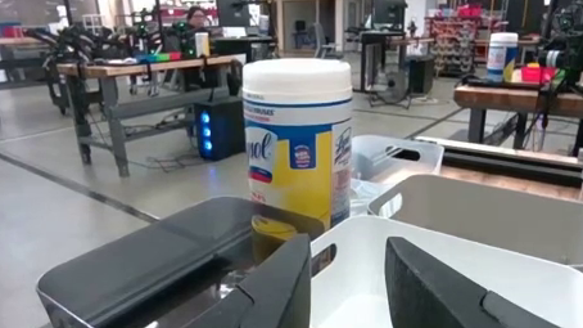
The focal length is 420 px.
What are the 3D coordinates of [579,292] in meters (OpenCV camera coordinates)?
(0.196, 0.087, 0.264)

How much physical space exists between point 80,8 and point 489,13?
483.2 centimetres

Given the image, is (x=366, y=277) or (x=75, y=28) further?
(x=75, y=28)

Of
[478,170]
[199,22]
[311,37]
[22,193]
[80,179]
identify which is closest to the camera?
[478,170]

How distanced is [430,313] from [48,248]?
2.50 metres

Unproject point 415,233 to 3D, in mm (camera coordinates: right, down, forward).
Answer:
(107, 60, 350)

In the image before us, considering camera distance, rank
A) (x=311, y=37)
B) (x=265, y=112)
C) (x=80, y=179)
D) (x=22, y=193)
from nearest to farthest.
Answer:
1. (x=265, y=112)
2. (x=22, y=193)
3. (x=80, y=179)
4. (x=311, y=37)

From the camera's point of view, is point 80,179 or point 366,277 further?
point 80,179

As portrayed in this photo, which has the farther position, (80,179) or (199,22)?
(199,22)

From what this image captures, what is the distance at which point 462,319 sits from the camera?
2.44 inches

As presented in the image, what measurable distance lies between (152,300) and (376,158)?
415 mm

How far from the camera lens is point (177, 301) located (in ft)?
1.30

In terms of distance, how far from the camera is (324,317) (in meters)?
0.36

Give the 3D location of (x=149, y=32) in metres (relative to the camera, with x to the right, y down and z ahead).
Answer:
(-1.169, -1.080, 3.586)

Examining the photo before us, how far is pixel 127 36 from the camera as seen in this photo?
11.343ft

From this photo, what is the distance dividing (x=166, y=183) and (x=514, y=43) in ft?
7.79

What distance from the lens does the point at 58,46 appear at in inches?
136.37

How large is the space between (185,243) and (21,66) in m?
6.00

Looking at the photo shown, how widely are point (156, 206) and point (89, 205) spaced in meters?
0.44

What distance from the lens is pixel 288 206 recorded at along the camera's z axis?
397 millimetres

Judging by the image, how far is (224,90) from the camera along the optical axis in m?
3.66

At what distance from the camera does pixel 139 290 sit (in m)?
0.37

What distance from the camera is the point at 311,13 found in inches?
212.76
